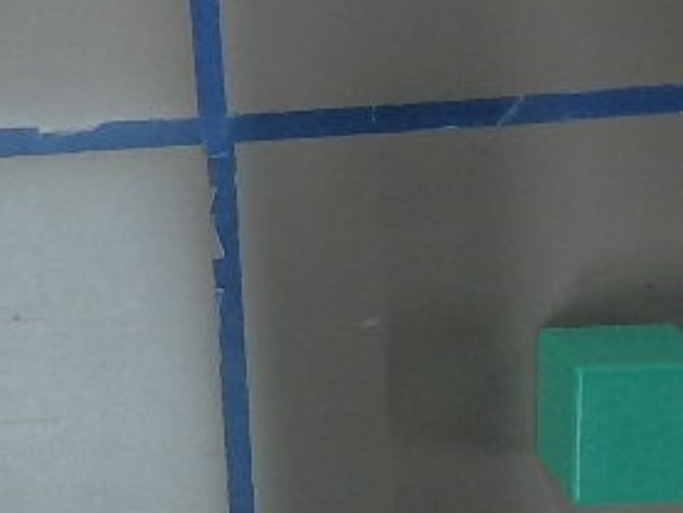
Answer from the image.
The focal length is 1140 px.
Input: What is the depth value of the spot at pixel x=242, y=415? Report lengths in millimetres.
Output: 426 mm
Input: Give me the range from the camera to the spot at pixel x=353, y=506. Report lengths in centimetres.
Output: 43.8 cm
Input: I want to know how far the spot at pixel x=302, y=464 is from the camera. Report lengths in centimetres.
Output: 43.2 cm
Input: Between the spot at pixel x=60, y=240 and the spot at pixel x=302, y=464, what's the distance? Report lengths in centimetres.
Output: 12.4 cm
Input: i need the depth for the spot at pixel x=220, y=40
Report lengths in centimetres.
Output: 39.7 cm
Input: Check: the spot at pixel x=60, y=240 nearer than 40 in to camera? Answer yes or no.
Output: Yes
